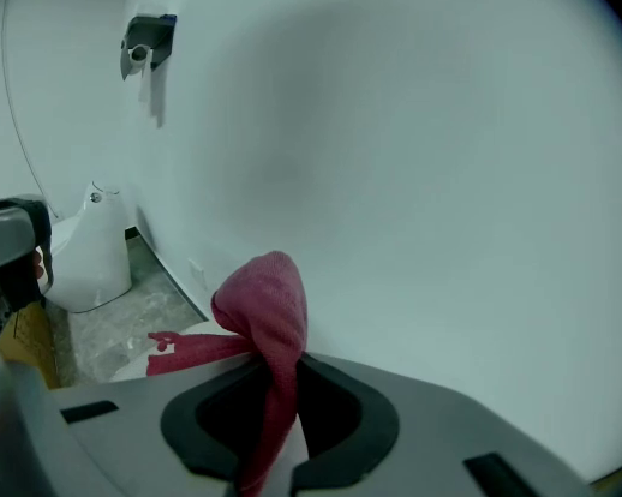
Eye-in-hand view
what depth is the point at x=306, y=156 at
[m] Tell me briefly. Answer: 0.199m or so.
what depth is the point at x=265, y=177 at
[m] Tell me briefly. Answer: 0.241m or so.
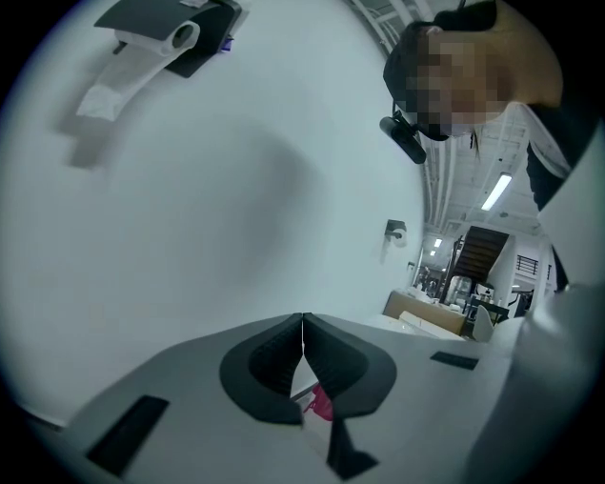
what depth is the point at x=392, y=266 at
[m] Tell me briefly. Answer: 1.104m or so.
what depth is the point at x=361, y=266 at
[m] Tell me briefly. Answer: 0.626m or so.
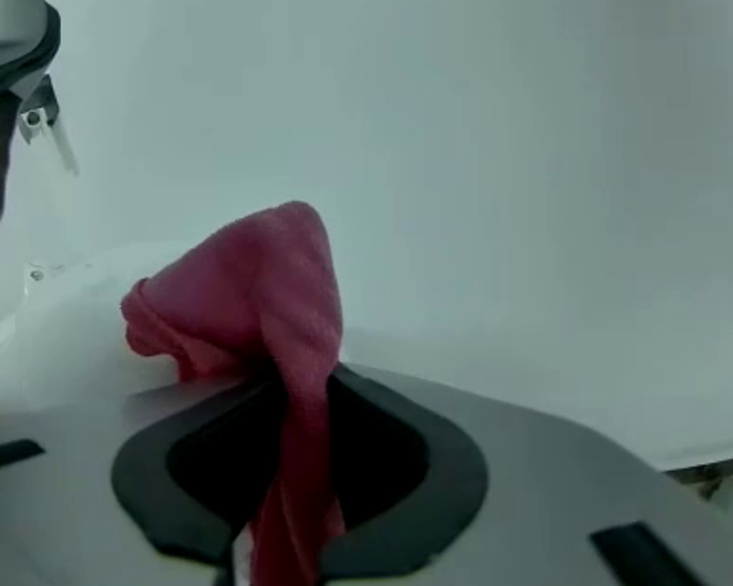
what depth is the point at x=226, y=238 at
[m] Tell me briefly. Answer: 0.096m or so.
what depth is the point at x=394, y=88 at
[m] Tell me briefly. Answer: 0.196m or so.
